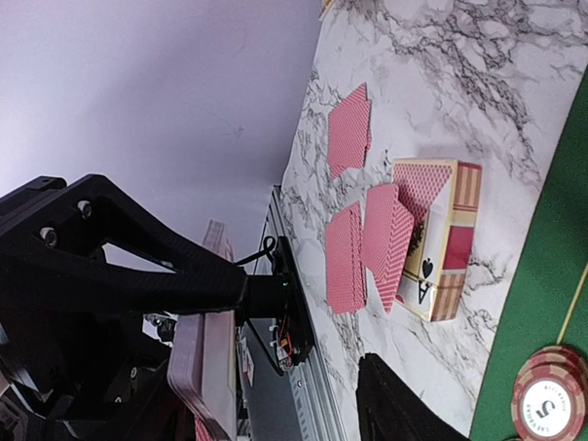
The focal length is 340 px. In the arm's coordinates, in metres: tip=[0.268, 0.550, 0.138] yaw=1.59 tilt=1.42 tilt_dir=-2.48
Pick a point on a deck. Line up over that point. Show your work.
Deck: at (204, 363)
Where the gripper would land: (516, 339)
Error right in the image ≈ 0.012 m (measured parallel to the ground, though from here the point appears left of the landing spot)
Error up in the image ≈ 0.003 m
Image right, in the arm's axes = (cos(yaw), sin(yaw)) = (cos(1.59), sin(1.59)) = (-0.019, 1.000)
Image up, in the arm's axes = (-sin(yaw), cos(yaw)) = (-1.000, -0.019)
Move = error right * image right + error up * image up = 0.012 * (-0.019, 1.000) + 0.003 * (-1.000, -0.019) = (-0.003, 0.012) m
Target = tip + move = (0.268, 0.550) + (-0.003, 0.012) = (0.265, 0.562) m
Distance to move = sqrt((-0.003)^2 + 0.012^2) = 0.012 m
Already lined up (within 0.02 m)? 0.012 < 0.02, so yes
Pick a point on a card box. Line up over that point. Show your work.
Card box: at (437, 238)
Where the gripper would land: (516, 339)
Error right in the image ≈ -0.027 m
Error up in the image ≈ 0.062 m
Image right, in the arm's axes = (cos(yaw), sin(yaw)) = (cos(1.59), sin(1.59)) = (-0.019, 1.000)
Image up, in the arm's axes = (-sin(yaw), cos(yaw)) = (-1.000, -0.019)
Move = error right * image right + error up * image up = -0.027 * (-0.019, 1.000) + 0.062 * (-1.000, -0.019) = (-0.061, -0.028) m
Target = tip + move = (0.268, 0.550) + (-0.061, -0.028) = (0.207, 0.522) m
Distance to move = sqrt((-0.061)^2 + (-0.028)^2) = 0.067 m
Already lined up (within 0.02 m)? 0.067 >= 0.02, so no
